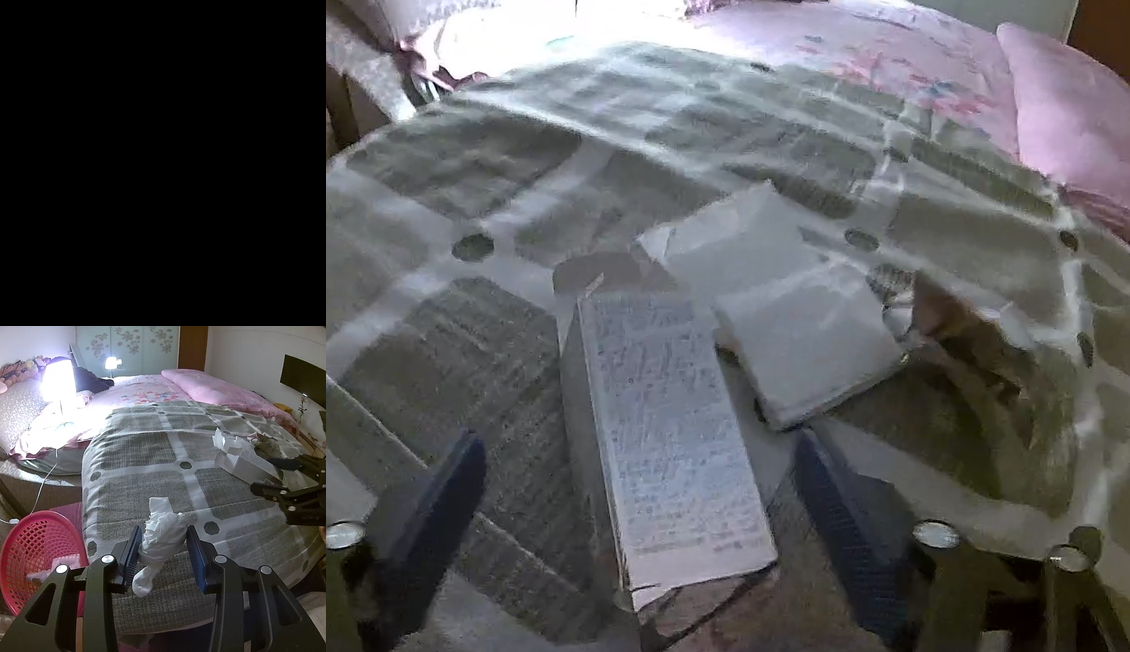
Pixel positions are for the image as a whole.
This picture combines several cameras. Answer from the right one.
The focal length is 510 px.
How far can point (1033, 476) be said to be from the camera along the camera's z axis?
0.151m

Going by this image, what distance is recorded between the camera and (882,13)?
1.381 meters

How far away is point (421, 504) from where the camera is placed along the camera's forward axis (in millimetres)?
75

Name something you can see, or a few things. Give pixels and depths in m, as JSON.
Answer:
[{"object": "long white printed box", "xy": [669, 434], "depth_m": 0.107}, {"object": "brownish crumpled wrapper", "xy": [965, 334], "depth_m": 0.145}]

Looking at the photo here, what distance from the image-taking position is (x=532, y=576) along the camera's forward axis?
0.108 m

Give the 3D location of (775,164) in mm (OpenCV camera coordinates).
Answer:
(26, -81, 247)

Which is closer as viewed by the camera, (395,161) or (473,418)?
(473,418)

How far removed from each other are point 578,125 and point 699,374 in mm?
186

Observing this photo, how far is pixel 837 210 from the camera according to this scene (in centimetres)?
23.0

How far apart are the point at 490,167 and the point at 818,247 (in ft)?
0.500

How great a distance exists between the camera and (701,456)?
0.105 m

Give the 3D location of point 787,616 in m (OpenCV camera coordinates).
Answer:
(0.018, 0.074, 0.114)

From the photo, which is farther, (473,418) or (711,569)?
(473,418)

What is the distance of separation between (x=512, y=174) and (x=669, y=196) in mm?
73

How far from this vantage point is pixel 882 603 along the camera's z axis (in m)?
0.072

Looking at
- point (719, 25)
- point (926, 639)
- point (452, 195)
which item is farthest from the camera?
point (719, 25)

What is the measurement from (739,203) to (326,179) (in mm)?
205

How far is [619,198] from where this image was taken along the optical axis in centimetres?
20.8
